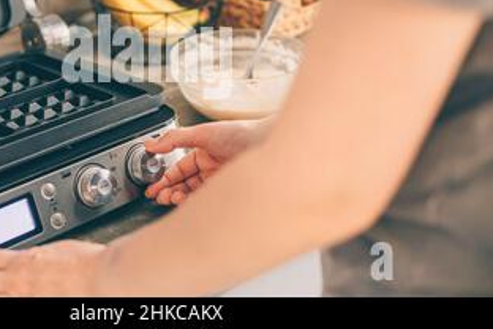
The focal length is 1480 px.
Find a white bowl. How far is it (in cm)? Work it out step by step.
Location: (226, 70)
Opposite edges: (169, 68), (294, 76)
Apparent size = sqrt((294 - 169)^2 + (76 - 68)^2) = 125 px
Physical size: about 17.8 cm
Distance = focal length * physical size / apparent size = 1480 * 17.8 / 125 = 210.8 cm
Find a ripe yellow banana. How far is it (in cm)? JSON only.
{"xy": [131, 3], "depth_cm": 228.7}
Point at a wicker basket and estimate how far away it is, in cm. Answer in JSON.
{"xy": [236, 3], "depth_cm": 228.9}
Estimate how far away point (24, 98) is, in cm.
193.3
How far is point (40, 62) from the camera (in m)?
2.050
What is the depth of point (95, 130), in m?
1.844
